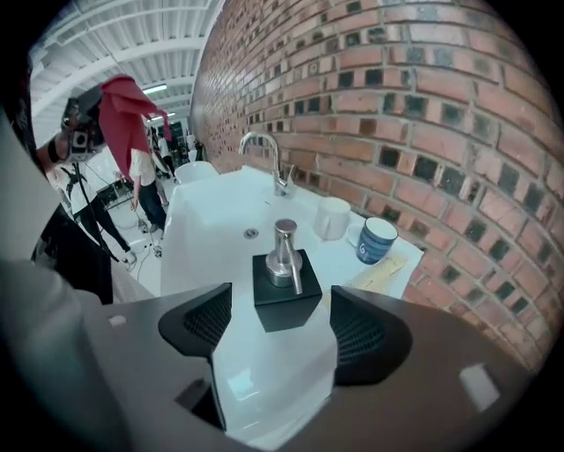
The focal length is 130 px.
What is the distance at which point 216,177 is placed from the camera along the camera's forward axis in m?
0.780

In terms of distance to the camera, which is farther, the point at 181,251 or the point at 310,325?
the point at 181,251

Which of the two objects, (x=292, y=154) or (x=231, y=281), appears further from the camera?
(x=292, y=154)

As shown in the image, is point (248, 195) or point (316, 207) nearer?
point (316, 207)

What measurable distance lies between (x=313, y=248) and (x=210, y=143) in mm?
2365

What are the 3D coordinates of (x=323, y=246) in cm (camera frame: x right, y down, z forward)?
(11.3, 6.5, 33.5)

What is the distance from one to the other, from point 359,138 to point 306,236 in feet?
0.977

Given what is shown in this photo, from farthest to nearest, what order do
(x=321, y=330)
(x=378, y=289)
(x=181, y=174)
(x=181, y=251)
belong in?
(x=181, y=174), (x=181, y=251), (x=378, y=289), (x=321, y=330)

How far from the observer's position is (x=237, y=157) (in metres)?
1.024

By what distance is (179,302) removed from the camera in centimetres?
4.9

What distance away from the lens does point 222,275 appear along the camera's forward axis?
0.292 m

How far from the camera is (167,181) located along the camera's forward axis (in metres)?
3.423

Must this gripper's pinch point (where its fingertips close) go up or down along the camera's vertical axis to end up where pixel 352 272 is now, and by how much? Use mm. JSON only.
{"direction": "down", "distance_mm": 59}

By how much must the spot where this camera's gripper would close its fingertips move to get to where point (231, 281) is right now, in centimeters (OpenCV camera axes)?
(-10.5, 8.3, 17.4)

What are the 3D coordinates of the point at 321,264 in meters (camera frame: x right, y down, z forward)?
(0.095, 0.099, 0.295)

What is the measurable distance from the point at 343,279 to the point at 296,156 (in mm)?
447

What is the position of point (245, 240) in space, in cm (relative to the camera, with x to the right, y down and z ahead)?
(-10.5, 5.7, 39.3)

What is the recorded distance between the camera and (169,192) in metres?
2.745

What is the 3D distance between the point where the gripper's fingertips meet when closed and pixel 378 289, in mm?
231

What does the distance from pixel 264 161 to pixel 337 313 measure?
2.432 ft

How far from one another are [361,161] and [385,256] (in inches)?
9.45

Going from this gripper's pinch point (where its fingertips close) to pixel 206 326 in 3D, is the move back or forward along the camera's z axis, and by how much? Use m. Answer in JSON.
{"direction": "back", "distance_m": 0.051}

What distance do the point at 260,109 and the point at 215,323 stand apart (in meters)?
0.784

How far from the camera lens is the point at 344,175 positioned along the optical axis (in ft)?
1.173

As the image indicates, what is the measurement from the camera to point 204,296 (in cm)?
6.3

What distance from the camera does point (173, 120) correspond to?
336.4cm

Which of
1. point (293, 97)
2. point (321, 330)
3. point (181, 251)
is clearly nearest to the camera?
point (321, 330)
